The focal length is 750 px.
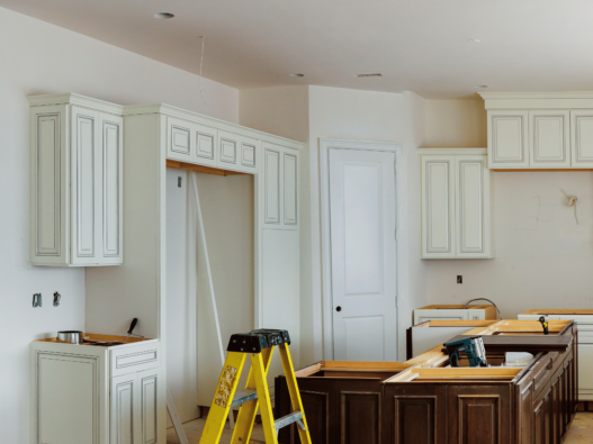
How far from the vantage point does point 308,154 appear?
7033mm

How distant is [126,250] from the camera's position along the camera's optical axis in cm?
533

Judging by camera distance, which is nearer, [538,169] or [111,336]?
[111,336]

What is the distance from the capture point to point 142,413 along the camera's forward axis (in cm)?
496

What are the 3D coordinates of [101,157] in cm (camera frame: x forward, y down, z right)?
(517, -43, -131)

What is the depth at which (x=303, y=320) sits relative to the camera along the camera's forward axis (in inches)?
275

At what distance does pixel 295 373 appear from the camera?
370cm

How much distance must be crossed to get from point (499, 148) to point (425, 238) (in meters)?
1.16

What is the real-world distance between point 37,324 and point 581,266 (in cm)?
538

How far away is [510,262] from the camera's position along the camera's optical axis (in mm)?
7833

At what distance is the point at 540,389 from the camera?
4.10 meters

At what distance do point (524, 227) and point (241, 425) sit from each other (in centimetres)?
518

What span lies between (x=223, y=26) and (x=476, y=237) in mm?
3576

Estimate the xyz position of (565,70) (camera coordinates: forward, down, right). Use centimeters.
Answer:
(641, -132, 234)

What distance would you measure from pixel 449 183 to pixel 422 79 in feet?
3.97

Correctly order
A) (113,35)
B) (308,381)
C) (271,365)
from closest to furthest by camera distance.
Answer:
1. (308,381)
2. (113,35)
3. (271,365)

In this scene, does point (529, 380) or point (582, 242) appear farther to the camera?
point (582, 242)

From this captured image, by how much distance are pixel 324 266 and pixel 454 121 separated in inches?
88.2

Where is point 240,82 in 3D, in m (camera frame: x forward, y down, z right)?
(7.04, -1.29, -0.52)

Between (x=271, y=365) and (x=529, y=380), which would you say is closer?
(x=529, y=380)

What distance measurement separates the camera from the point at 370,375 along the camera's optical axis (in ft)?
13.4

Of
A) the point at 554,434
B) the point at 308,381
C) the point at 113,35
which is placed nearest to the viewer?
the point at 308,381

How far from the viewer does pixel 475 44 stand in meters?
5.68
